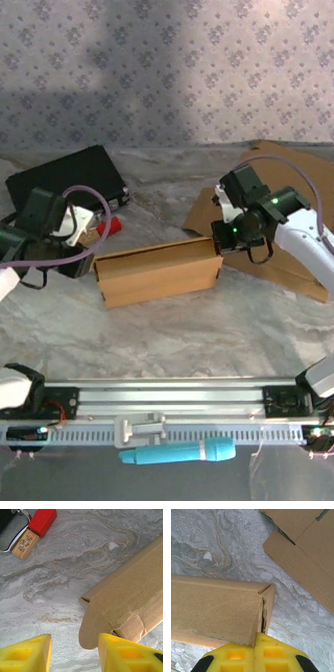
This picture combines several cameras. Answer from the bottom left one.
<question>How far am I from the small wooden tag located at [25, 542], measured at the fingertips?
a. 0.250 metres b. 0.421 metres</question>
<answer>a. 0.250 metres</answer>
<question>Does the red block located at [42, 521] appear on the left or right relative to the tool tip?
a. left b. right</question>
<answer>a. left</answer>
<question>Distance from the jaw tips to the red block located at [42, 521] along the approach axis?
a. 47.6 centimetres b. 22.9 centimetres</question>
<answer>b. 22.9 centimetres</answer>
